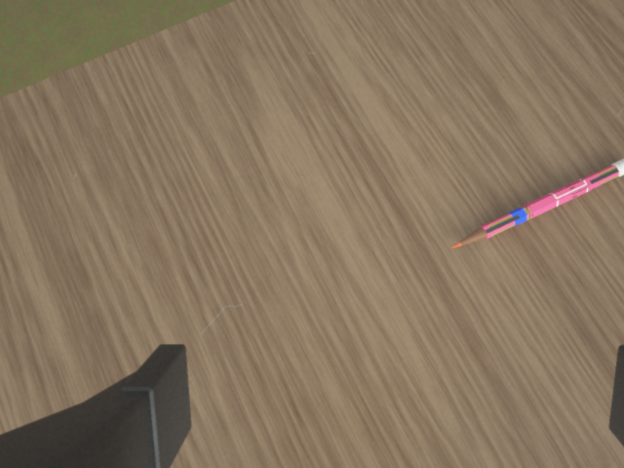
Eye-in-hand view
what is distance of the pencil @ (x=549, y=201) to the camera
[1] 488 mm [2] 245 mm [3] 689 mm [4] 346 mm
2
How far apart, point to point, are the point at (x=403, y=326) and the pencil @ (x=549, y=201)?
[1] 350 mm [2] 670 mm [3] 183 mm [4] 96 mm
4
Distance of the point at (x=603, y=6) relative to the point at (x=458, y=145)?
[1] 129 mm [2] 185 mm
1
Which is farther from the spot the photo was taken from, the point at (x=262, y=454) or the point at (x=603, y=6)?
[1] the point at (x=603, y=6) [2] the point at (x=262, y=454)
1
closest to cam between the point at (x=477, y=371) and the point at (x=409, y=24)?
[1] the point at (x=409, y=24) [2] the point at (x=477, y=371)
2
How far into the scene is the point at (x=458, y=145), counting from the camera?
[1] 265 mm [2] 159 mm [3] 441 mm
1
